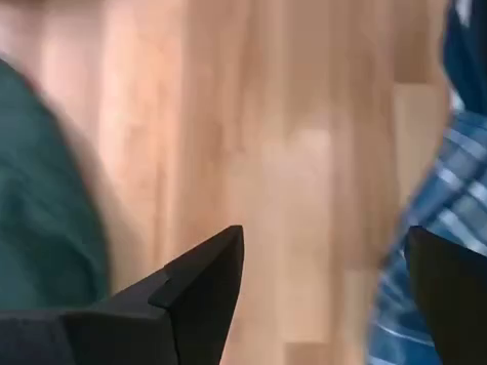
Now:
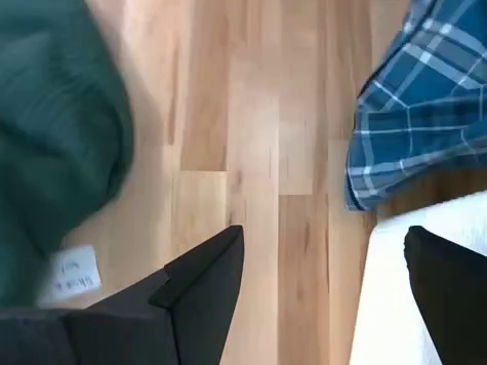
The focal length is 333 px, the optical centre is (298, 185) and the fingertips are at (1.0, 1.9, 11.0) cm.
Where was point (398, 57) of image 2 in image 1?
[438, 230]
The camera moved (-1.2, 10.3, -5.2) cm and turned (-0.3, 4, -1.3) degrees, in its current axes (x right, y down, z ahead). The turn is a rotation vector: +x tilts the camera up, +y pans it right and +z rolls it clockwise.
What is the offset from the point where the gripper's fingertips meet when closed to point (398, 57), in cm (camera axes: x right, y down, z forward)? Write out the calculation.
Match in image 1: (438, 230)
Lens distortion: small
With the camera's turn undone = (438, 230) rotated by (0.3, -4, 1.3) degrees = (410, 230)
Shift in y = 230 - 57 = 173 px
Pixels from centre = 230 - 185 = 45 px
Depth = (focal length × move down - pixels from centre × move ahead) / shift = (333 × 10.3 - 45 × (-5.2)) / 173 = (3429.9 - (-234)) / 173 = 3663.9 / 173 = 21.2 cm
Right of the camera = (x - centre x) × depth / focal length = (398 - 298) × 21.2 / 333 = 6.4 cm
Down from the camera = (y - centre y) × depth / focal length = (57 - 185) × 21.2 / 333 = -8.1 cm
From the fingertips = (right, down, depth) - fingertips = (6.4, -8.1, 21.2) - (1.0, 1.9, 11.0) = (5.4, -10.0, 10.2) cm
Between the fingers? no
